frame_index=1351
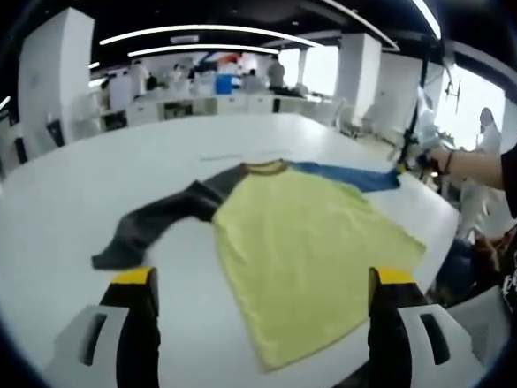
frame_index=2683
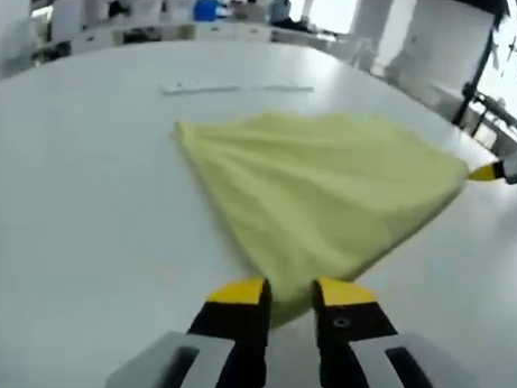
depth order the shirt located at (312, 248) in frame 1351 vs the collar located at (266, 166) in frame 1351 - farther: the collar
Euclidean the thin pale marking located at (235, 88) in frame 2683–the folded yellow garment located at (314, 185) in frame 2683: 261 mm
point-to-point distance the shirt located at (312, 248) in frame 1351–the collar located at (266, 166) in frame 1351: 275 mm
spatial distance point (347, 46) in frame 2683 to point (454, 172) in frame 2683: 2475 mm
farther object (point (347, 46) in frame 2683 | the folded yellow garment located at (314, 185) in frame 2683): point (347, 46) in frame 2683
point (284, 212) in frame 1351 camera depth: 349 mm
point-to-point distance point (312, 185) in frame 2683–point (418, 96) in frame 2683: 4871 mm
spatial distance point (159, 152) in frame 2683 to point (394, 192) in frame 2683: 233 mm
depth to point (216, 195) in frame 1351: 374 mm
